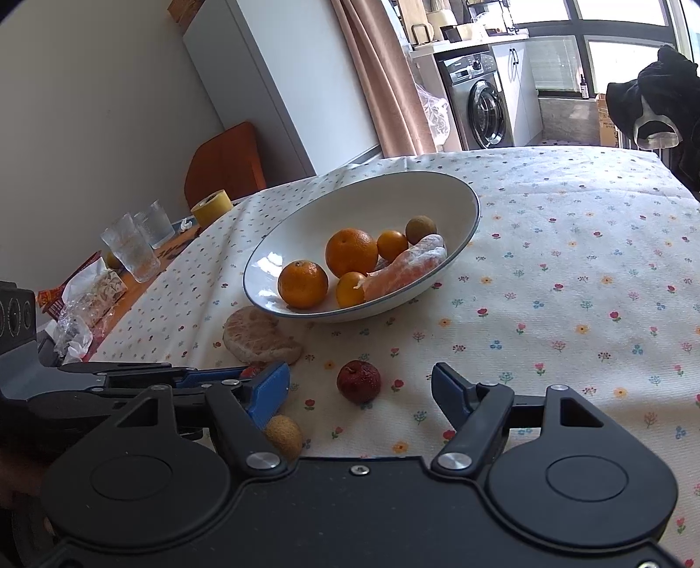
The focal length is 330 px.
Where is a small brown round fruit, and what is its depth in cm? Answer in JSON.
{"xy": [421, 225], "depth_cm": 25.2}
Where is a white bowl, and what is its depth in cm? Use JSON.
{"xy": [380, 204], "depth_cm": 32.8}
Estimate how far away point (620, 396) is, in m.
0.118
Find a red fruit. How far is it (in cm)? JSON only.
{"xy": [358, 383], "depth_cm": 17.5}
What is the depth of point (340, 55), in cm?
96.1
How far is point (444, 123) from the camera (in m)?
1.321
